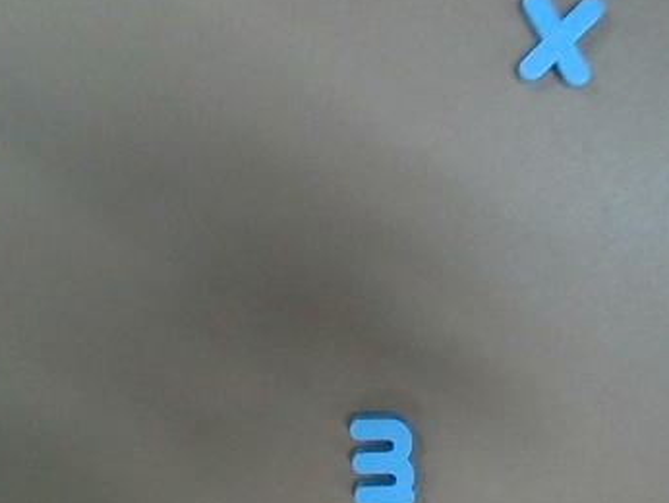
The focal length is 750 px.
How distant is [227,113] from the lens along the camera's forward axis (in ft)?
0.97

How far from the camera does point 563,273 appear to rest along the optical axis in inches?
10.89

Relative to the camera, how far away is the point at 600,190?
0.27 m

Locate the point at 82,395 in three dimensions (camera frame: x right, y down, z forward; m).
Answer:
(-0.103, 0.059, 0.318)

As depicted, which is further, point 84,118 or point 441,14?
point 84,118

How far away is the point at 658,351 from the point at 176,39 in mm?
219

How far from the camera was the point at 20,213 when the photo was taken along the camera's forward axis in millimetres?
316

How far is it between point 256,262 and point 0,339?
0.11 m

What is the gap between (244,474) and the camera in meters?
0.31

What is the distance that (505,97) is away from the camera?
10.83 inches

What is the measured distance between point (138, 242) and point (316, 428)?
102 mm

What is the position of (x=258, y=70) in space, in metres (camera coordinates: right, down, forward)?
(-0.028, -0.069, 0.292)

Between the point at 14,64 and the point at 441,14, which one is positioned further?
the point at 14,64

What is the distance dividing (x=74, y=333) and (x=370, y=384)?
0.12 m

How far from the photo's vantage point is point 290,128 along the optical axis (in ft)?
0.95

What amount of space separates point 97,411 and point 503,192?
0.19 meters

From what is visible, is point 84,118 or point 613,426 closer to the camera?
point 613,426

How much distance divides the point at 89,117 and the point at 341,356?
0.14 m

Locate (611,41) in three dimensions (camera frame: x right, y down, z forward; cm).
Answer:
(10.2, -7.7, 26.6)

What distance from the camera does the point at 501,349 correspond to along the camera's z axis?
0.929ft

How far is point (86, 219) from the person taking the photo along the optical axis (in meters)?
0.31
